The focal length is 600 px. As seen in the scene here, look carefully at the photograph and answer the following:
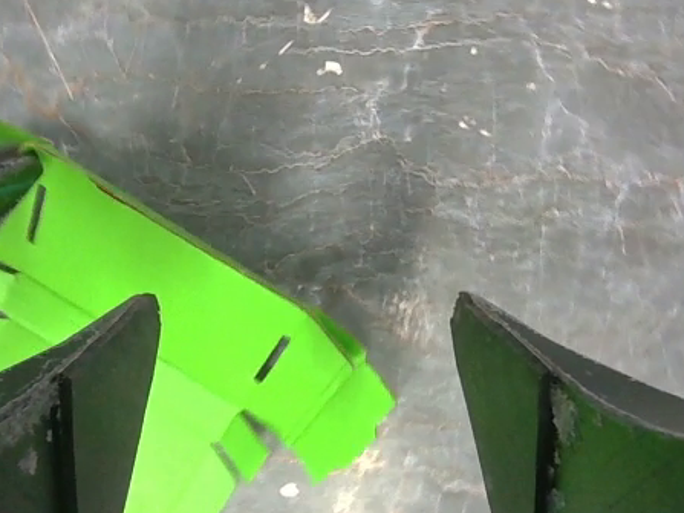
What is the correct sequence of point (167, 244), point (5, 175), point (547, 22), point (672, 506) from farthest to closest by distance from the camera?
point (547, 22) > point (167, 244) > point (5, 175) > point (672, 506)

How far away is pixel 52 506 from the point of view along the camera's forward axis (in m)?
0.09

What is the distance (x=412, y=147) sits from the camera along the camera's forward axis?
0.893 feet

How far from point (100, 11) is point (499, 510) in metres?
0.26

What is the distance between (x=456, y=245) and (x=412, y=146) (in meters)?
0.05

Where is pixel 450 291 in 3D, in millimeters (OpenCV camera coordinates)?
(50, 16, 281)

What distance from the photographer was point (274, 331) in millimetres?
247

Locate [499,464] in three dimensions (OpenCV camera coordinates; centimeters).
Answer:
(3.1, 4.1, 12.0)

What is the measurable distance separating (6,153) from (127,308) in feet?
0.38

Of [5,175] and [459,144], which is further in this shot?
[459,144]

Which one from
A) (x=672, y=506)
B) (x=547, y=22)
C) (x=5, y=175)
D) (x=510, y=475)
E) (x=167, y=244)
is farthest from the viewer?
(x=547, y=22)

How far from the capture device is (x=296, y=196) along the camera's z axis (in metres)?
0.28

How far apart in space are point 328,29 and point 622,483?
23.4 cm

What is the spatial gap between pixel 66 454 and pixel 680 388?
281 mm

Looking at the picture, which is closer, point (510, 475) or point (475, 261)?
point (510, 475)

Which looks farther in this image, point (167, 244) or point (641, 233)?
point (641, 233)

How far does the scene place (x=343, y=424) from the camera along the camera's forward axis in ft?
0.82

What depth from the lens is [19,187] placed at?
212mm

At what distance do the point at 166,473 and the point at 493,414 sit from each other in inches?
8.33

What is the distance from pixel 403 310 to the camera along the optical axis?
283 mm

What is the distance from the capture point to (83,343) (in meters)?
0.11

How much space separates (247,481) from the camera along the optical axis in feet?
0.97

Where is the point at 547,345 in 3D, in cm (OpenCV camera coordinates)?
(3.7, 1.6, 11.1)
